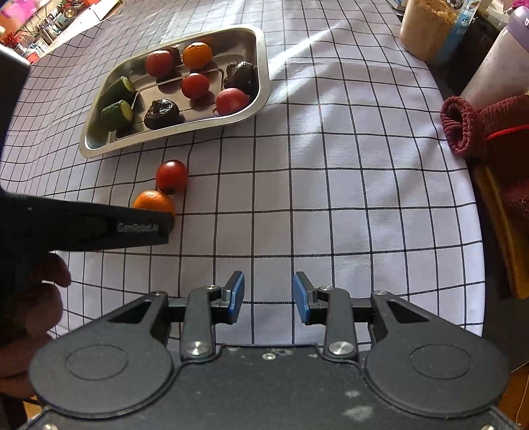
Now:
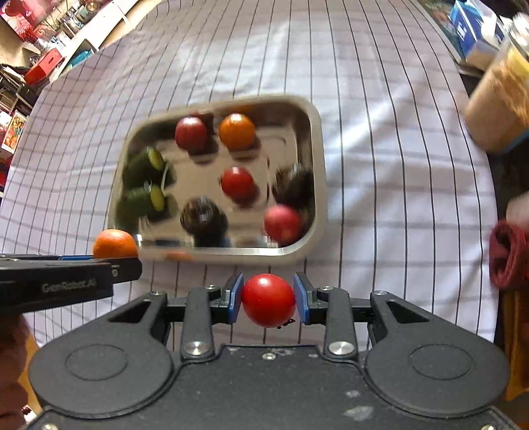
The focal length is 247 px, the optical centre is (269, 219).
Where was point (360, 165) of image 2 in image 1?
[301, 66]
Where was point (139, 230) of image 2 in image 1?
[107, 143]
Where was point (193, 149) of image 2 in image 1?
[160, 75]
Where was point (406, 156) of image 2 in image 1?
[343, 60]
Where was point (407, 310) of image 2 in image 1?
on the gripper
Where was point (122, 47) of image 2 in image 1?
[102, 29]
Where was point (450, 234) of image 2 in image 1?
[397, 112]
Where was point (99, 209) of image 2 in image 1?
[74, 141]
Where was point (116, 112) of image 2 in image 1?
[96, 70]
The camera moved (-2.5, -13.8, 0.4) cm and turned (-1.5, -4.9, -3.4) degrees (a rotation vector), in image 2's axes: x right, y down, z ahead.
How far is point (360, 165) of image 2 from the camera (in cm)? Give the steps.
Same point in image 1: (301, 66)
Lens distortion: too large to triangulate
Depth by eye ≈ 25.4 cm
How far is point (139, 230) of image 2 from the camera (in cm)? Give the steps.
Same point in image 1: (107, 143)
Lens distortion: too large to triangulate
Depth by eye ≈ 28.6 cm
